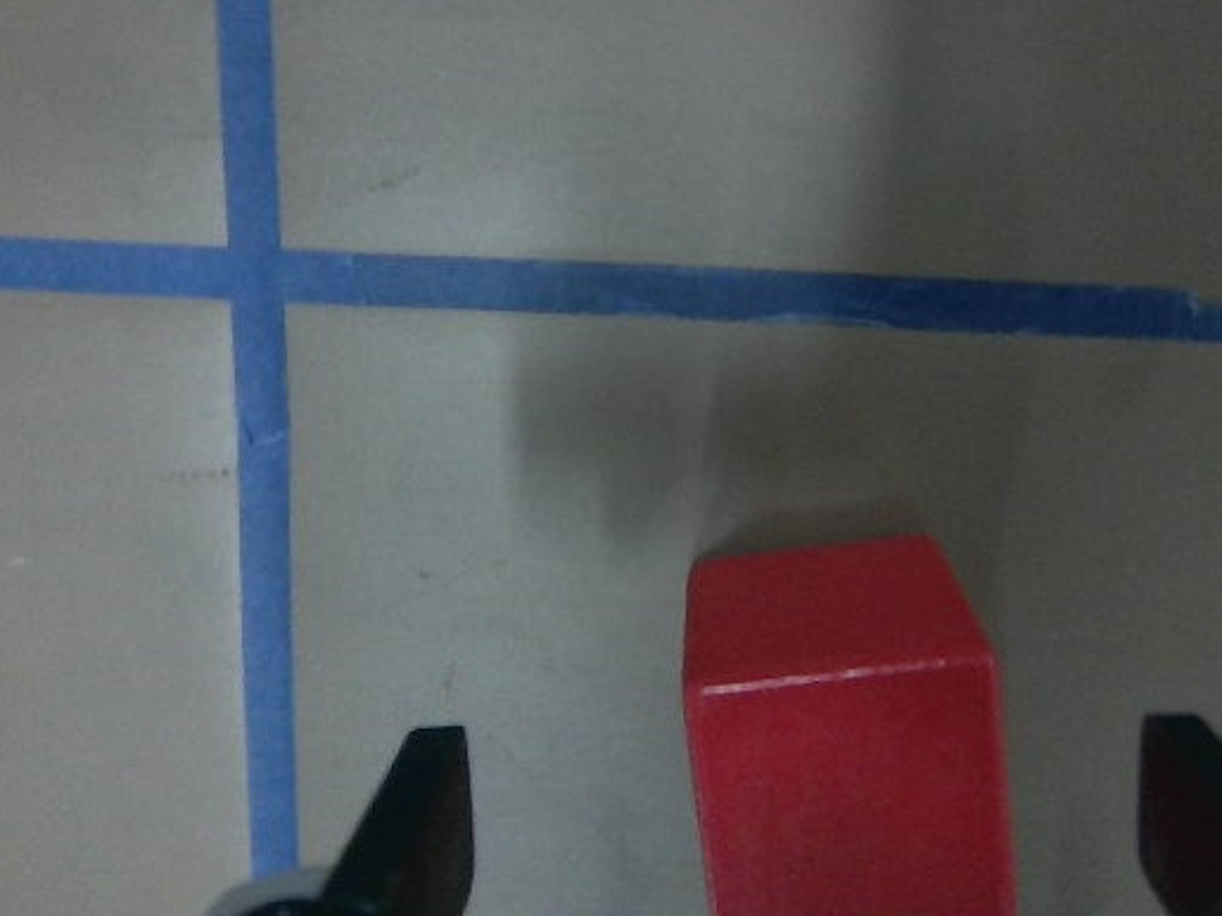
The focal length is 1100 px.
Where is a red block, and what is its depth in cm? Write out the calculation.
Pixel: (838, 665)
Opposite edges: (691, 748), (999, 722)
Apparent size = √((999 - 691)² + (748 - 722)²) = 309 px
Actual size ≈ 4.8 cm
Distance = focal length × actual size / apparent size = 1100 × 4.8 / 309 = 17.1 cm
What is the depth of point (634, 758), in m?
0.224
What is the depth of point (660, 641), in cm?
21.9
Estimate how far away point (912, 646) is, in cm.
17.5
